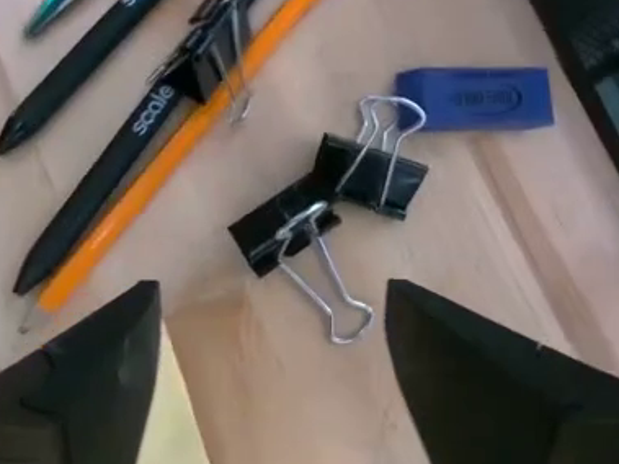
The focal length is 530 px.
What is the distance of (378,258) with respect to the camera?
7.01 inches

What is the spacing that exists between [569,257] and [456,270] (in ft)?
0.126

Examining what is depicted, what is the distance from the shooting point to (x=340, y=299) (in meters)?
0.175

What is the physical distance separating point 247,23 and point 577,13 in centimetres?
11.4

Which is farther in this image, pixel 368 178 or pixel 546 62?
pixel 546 62

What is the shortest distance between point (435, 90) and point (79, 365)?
149mm

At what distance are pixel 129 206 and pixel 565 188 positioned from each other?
145 millimetres

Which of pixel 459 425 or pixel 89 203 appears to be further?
pixel 89 203

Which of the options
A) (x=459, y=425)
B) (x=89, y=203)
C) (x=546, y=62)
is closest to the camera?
(x=459, y=425)

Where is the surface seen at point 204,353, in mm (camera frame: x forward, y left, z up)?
(166, 33, -38)

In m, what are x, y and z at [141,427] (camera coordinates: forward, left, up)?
(0.089, 0.029, -0.033)

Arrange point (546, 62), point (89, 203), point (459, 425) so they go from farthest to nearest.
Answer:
point (546, 62), point (89, 203), point (459, 425)

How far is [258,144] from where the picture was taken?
0.577 feet

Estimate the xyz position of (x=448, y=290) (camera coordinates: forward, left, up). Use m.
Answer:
(0.181, -0.044, -0.019)

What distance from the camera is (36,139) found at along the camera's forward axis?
16.4 cm

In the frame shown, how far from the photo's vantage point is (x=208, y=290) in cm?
16.8

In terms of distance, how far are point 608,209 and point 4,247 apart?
200 mm

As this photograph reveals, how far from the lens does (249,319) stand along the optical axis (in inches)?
6.68

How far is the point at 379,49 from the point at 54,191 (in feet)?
0.391

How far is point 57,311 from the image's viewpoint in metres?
0.160

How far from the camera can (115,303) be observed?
3.51 inches

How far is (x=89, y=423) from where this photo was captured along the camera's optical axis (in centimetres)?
6.4

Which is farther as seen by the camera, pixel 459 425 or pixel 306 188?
pixel 306 188
